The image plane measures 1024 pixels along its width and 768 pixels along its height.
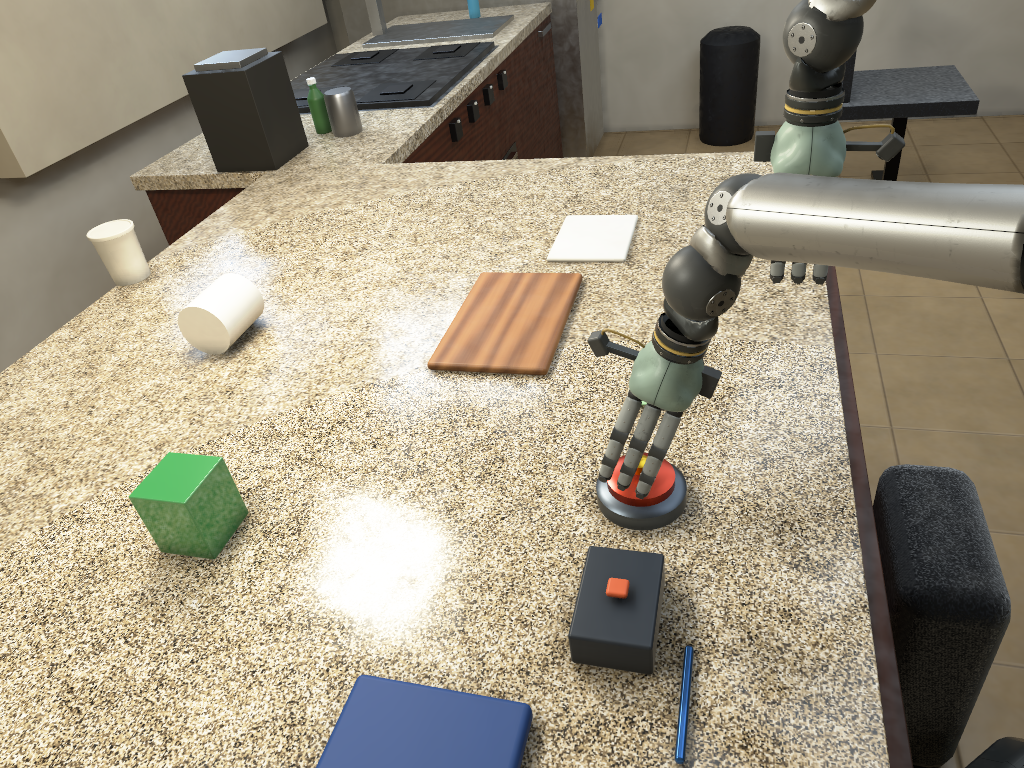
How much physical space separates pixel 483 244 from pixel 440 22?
270.5 centimetres

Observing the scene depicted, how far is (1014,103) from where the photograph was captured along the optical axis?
4.349m

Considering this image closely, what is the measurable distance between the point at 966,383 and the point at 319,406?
224.2cm

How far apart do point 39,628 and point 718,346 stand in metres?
1.081

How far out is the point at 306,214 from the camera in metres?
2.015

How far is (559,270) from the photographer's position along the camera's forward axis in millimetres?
1574

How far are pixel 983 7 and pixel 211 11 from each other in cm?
405.7

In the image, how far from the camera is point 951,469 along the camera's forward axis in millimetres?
1500

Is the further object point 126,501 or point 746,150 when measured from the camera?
point 746,150

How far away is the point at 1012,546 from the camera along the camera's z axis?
78.02 inches

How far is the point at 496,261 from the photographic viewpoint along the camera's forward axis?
1645 mm

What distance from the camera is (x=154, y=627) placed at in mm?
944

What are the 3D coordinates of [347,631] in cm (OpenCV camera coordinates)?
(-19.8, 29.8, 90.1)

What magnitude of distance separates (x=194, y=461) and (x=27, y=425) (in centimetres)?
55.0

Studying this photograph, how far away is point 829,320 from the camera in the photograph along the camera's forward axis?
1.299 metres

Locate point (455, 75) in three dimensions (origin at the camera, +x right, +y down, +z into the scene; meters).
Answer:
(-0.222, -1.214, 2.947)

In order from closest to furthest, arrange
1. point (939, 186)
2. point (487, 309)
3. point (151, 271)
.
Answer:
1. point (939, 186)
2. point (487, 309)
3. point (151, 271)

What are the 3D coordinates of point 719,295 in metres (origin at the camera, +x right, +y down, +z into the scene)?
(0.199, -0.085, 0.718)

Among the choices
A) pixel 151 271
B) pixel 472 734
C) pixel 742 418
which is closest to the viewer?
pixel 472 734

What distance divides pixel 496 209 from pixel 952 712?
144.5 centimetres

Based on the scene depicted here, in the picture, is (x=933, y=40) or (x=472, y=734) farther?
(x=933, y=40)

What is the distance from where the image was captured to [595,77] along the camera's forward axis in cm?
467.1
